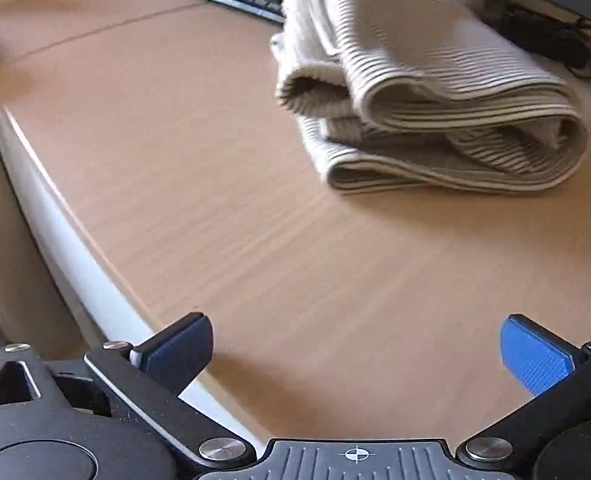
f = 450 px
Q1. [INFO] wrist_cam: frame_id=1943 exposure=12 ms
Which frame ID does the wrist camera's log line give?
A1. The log line gives frame ID 1943.

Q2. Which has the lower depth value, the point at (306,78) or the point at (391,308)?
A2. It's the point at (391,308).

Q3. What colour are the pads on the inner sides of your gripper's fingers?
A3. Blue

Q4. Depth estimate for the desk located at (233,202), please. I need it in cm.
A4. Its depth is about 21.5 cm.

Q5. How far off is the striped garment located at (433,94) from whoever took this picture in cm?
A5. Somewhere near 19.9 cm.

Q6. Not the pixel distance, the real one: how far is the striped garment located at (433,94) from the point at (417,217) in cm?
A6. approx 6.1 cm

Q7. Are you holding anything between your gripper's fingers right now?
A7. No, there is nothing between my gripper's fingers.

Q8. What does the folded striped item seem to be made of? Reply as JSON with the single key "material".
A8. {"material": "fabric"}

